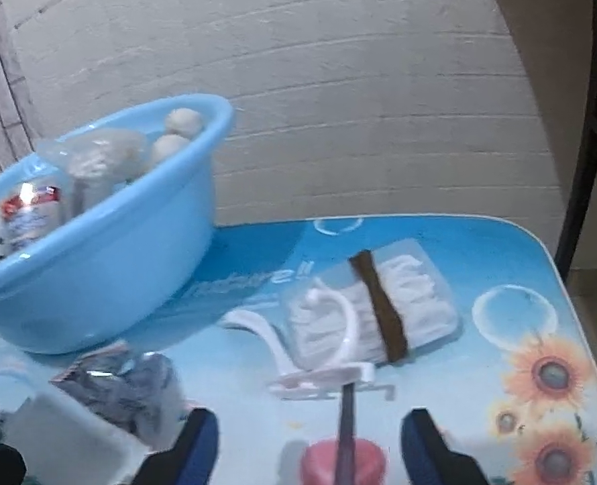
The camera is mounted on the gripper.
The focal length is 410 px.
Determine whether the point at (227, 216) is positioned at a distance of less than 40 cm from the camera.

No.

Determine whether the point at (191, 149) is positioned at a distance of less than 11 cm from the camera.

No.

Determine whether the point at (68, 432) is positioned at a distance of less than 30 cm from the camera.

Yes.

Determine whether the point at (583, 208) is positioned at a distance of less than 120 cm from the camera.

Yes.

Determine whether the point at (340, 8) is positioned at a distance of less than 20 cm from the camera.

No.

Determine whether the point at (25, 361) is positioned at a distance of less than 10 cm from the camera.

No.

